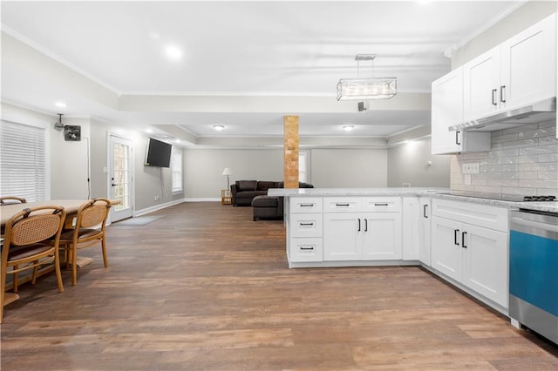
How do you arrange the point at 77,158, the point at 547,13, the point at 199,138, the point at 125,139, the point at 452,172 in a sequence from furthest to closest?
the point at 199,138, the point at 125,139, the point at 77,158, the point at 452,172, the point at 547,13

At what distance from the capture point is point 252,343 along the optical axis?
5.50ft

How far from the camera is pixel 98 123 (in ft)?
17.7

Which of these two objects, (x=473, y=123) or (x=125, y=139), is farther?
(x=125, y=139)

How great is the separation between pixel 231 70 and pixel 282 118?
1.86 metres

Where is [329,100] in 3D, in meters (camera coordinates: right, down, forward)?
(0.95, -1.61, 4.91)

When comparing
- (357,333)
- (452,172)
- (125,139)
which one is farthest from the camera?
(125,139)

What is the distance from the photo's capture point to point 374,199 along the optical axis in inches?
117

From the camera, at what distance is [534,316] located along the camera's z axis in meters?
1.67

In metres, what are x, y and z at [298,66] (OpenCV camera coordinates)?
(0.28, -1.67, 3.63)

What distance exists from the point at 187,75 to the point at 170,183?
595 centimetres

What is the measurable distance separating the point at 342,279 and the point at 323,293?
418 mm

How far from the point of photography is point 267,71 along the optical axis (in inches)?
150

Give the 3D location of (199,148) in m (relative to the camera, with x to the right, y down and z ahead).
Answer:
(-3.18, -1.48, 10.32)

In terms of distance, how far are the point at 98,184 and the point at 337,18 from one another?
5.41m

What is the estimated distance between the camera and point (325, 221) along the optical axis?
2980mm

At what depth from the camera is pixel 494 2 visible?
2.36m

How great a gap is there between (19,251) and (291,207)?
250cm

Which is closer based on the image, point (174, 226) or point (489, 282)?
point (489, 282)

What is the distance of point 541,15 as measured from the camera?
2.19m

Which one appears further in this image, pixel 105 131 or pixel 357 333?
pixel 105 131

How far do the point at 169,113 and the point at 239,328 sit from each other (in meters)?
4.35

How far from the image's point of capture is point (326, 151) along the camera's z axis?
10.5 m
